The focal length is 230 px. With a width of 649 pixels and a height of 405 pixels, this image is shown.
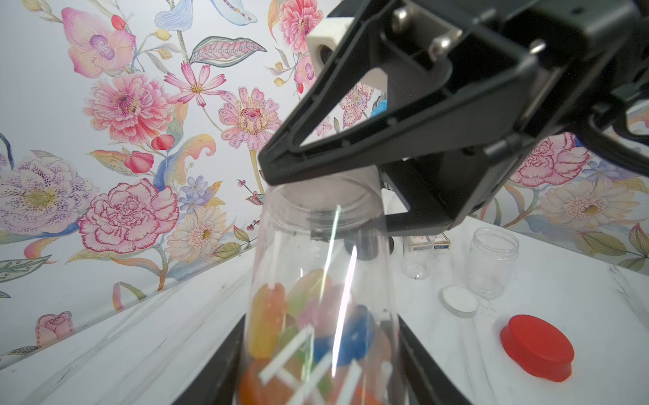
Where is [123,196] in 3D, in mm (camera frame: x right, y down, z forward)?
(-369, -1, 424)

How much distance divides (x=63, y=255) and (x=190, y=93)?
34.9cm

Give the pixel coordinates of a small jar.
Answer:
[416, 259]

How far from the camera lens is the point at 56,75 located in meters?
0.343

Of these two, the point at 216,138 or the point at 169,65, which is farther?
the point at 216,138

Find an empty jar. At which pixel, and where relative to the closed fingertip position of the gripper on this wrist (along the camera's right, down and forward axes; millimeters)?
(494, 263), offset (283, 51, 277)

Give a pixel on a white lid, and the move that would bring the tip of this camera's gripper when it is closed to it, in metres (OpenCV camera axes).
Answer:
[459, 300], offset (0.236, 0.115, 0.294)

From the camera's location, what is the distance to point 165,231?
0.479 m

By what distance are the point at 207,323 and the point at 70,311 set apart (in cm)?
26.6

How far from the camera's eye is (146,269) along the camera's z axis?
18.77 inches

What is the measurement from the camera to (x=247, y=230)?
0.596 m

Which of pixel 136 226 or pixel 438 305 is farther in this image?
pixel 136 226

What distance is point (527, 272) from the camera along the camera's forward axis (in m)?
0.443

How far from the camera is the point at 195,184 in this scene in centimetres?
49.5

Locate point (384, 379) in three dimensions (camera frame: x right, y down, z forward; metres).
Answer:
(0.019, 0.050, 0.067)

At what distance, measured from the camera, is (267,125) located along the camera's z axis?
56.9cm

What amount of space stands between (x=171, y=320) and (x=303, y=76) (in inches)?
23.03

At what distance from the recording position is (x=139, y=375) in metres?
0.333

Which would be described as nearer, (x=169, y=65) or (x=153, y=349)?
(x=153, y=349)

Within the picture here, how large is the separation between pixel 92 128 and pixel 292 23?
45.6 cm
